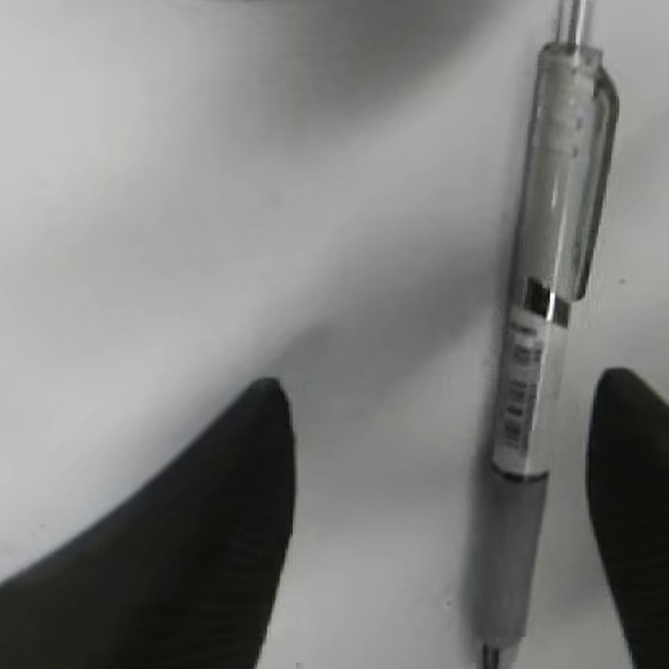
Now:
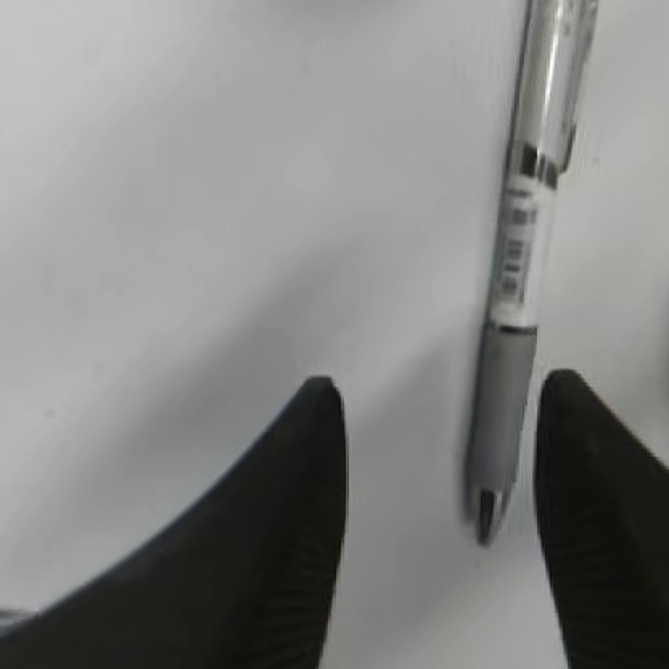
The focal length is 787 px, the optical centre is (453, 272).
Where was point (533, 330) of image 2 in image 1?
[541, 477]
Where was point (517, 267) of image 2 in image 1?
[520, 410]
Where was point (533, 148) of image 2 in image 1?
[538, 281]
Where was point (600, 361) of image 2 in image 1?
hidden
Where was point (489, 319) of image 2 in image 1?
[491, 461]
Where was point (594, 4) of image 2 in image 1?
[612, 116]
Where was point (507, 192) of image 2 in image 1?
[510, 326]
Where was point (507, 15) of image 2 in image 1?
[505, 135]
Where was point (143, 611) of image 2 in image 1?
on the gripper
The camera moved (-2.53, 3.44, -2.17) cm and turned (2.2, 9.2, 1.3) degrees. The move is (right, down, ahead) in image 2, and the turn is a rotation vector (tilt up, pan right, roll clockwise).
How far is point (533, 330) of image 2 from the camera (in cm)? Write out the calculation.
Same point in image 1: (541, 477)
Lens distortion: small
With the camera's turn undone = (541, 477) rotated by (-2.2, -9.2, -1.3) degrees = (419, 508)
Parallax in y = 508 − 330 = 178 px
Pixels from centre = 508 − 272 = 236 px
Depth = (focal length × move down − pixels from centre × move ahead) / parallax = (787 × 3.44 − 236 × (-2.17)) / 178 = (2707.28 − (-512.12)) / 178 = 3219.4 / 178 = 18.1 cm
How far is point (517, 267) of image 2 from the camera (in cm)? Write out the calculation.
Same point in image 1: (520, 410)
Lens distortion: small
With the camera's turn undone = (520, 410) rotated by (-2.2, -9.2, -1.3) degrees = (397, 441)
Parallax in y = 441 − 267 = 174 px
Pixels from centre = 441 − 272 = 169 px
Depth = (focal length × move down − pixels from centre × move ahead) / parallax = (787 × 3.44 − 169 × (-2.17)) / 174 = (2707.28 − (-366.73)) / 174 = 3074.01 / 174 = 17.7 cm
